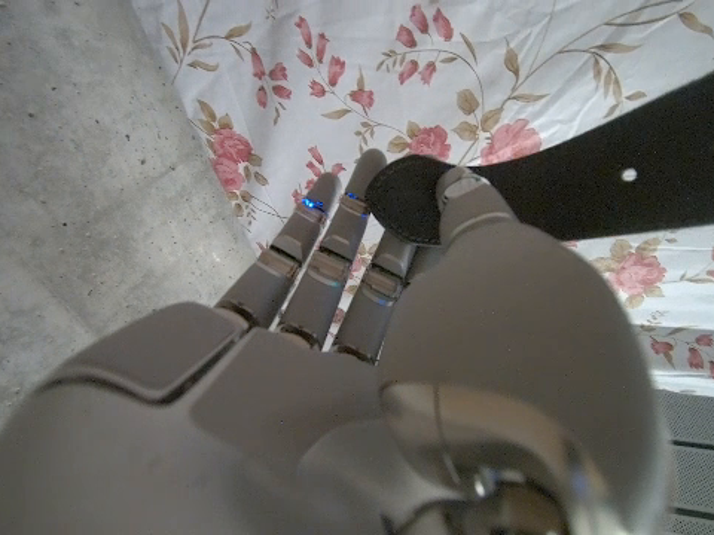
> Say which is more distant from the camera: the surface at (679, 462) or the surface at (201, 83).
surface at (679, 462)
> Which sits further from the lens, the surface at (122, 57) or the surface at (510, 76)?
surface at (122, 57)
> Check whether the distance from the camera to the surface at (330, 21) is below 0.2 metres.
no
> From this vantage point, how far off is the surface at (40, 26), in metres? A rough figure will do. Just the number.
0.37
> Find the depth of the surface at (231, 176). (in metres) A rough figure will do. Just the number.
0.49
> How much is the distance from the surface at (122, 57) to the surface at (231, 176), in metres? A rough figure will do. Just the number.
0.20
